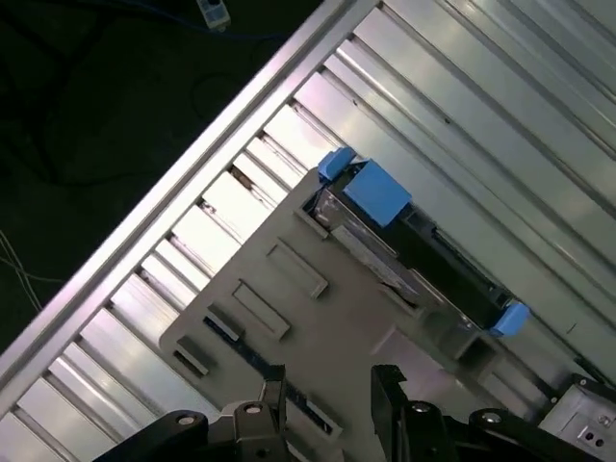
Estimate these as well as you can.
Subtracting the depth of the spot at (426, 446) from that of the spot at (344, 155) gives 77 millimeters.
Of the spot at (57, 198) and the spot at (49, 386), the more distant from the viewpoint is the spot at (57, 198).
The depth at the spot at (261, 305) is 316 millimeters.
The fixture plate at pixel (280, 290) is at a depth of 323 millimeters.
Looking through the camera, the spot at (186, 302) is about 332 millimeters away.
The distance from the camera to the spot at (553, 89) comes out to 341 millimeters.
